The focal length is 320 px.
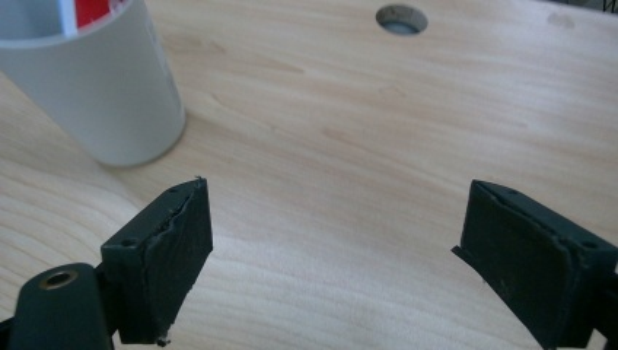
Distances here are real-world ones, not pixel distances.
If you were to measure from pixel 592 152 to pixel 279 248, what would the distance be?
229 millimetres

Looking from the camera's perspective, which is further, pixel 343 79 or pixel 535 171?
pixel 343 79

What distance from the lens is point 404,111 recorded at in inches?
9.40

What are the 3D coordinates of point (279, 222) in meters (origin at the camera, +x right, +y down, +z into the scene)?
(-0.018, 0.029, 0.192)

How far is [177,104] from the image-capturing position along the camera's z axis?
0.687ft

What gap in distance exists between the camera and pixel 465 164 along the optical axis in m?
0.21

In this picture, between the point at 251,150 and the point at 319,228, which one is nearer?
the point at 319,228

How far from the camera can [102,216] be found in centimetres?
19.1

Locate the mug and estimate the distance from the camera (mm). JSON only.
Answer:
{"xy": [101, 102], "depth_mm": 157}

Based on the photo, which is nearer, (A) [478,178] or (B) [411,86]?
(A) [478,178]

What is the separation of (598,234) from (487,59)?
0.16 m

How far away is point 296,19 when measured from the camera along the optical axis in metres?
0.30

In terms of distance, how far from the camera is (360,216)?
19.4cm

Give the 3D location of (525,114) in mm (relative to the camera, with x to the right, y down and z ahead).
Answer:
(165, -46, 240)

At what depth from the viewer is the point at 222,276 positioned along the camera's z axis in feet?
0.57

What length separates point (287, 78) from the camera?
256mm

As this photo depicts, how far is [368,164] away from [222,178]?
9.7 centimetres

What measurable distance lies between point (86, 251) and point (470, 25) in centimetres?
35.7
